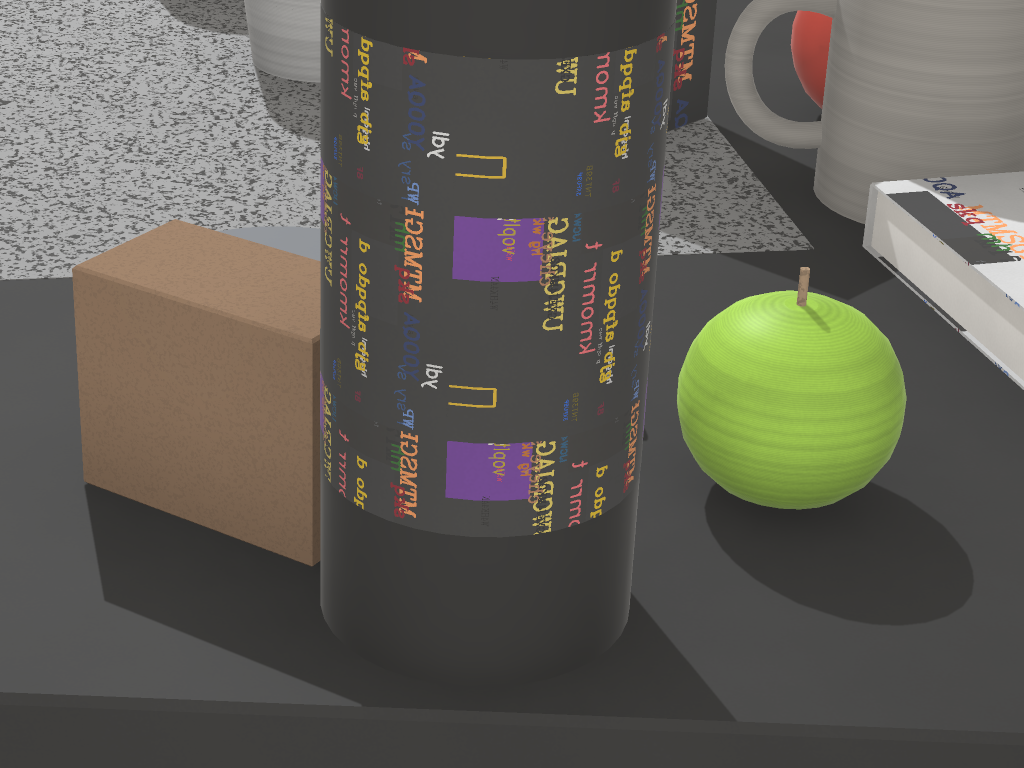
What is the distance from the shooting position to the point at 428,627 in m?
0.482

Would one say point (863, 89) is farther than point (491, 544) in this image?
Yes

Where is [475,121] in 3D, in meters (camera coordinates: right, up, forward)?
(-0.007, 0.053, 0.427)

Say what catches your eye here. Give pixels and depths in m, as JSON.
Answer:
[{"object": "box", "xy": [204, 382], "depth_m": 0.527}]

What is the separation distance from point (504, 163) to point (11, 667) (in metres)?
0.168

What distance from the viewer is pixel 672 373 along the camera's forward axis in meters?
0.639

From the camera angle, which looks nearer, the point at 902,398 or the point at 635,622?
the point at 635,622

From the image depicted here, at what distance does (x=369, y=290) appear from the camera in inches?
17.86

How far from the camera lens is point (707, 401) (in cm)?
54.6

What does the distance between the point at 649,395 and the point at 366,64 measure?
0.216m

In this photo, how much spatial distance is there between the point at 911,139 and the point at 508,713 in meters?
0.329

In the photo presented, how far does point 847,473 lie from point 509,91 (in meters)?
0.169

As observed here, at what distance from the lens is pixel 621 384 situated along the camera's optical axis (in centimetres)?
47.0

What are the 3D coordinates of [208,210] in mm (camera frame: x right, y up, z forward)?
(-106, 60, 739)

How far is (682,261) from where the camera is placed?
2.351 ft

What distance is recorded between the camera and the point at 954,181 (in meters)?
0.728

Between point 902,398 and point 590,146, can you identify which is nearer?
point 590,146

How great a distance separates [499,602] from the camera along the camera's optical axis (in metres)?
0.478
